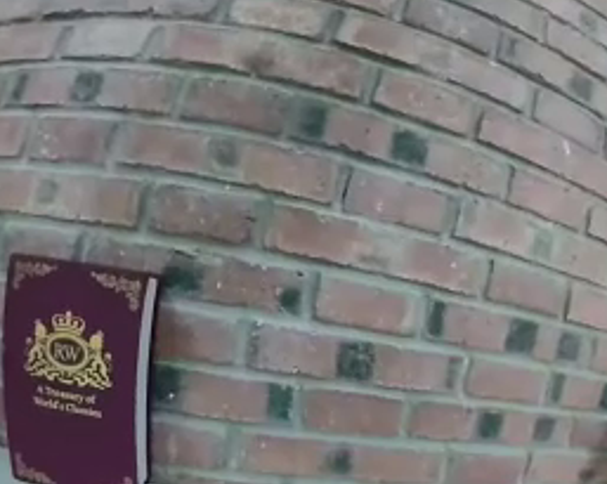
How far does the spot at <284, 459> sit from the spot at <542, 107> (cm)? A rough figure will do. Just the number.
51
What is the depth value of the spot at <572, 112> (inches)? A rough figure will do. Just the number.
15
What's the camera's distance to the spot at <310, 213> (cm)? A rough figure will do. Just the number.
38
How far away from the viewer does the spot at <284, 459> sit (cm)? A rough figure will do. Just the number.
35
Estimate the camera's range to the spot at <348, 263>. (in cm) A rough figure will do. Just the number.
37
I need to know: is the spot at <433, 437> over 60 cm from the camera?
no
